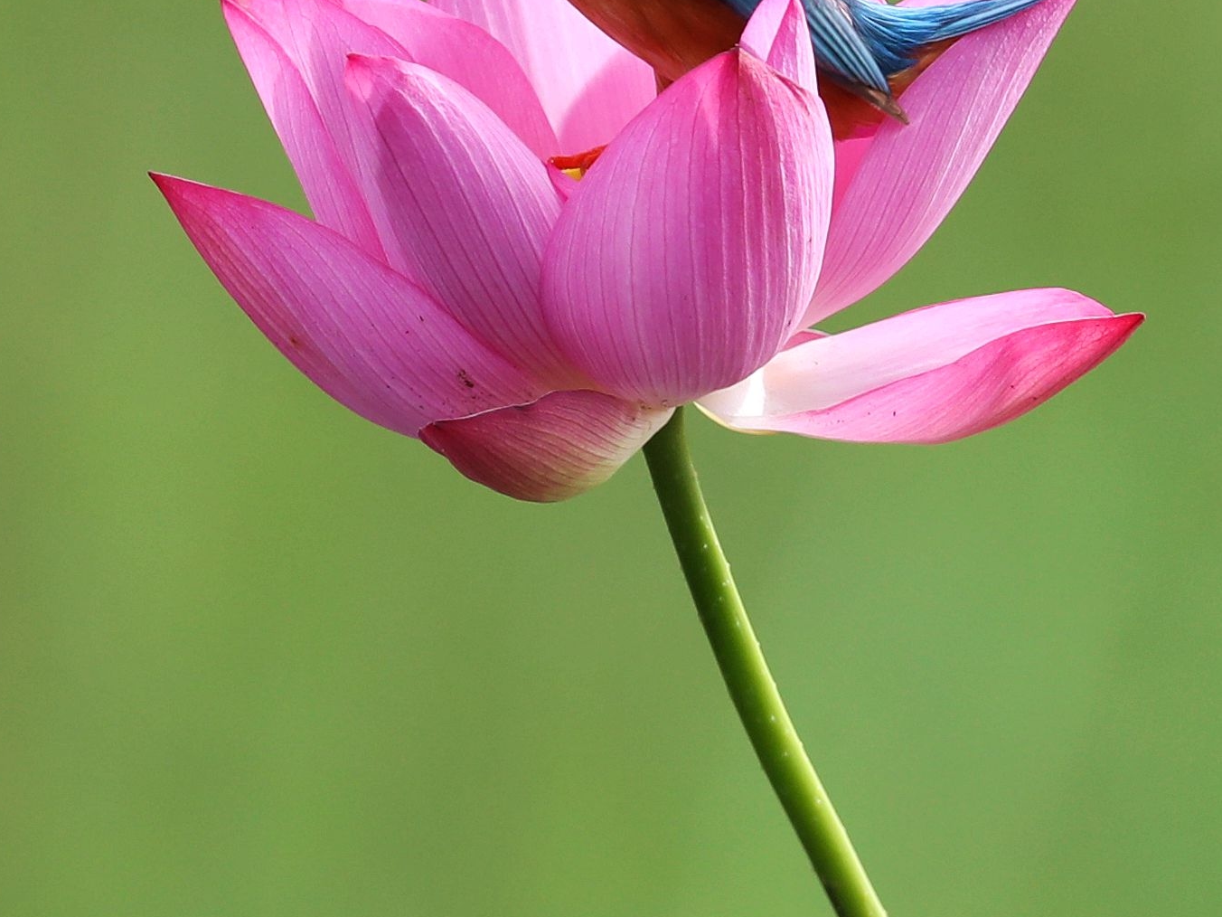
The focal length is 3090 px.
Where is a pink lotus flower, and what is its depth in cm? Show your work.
Position in the image: (624, 242)
Edge pixels: (158, 182), (1142, 320)
Apparent size = √((1142 - 158)² + (320 - 182)²) = 994 px
Actual size ≈ 15.8 cm
Distance from the camera = focal length × actual size / apparent size = 3090 × 15.8 / 994 = 49.1 cm
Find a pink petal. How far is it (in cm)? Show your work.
Position in the image: (929, 372)
Edge pixels: (710, 412), (1142, 320)
Apparent size = √((1142 - 710)² + (412 - 320)²) = 442 px
Actual size ≈ 7.1 cm
Distance from the camera = focal length × actual size / apparent size = 3090 × 7.1 / 442 = 49.6 cm
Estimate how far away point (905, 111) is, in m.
0.513
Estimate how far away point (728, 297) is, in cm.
46.8
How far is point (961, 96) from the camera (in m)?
0.511
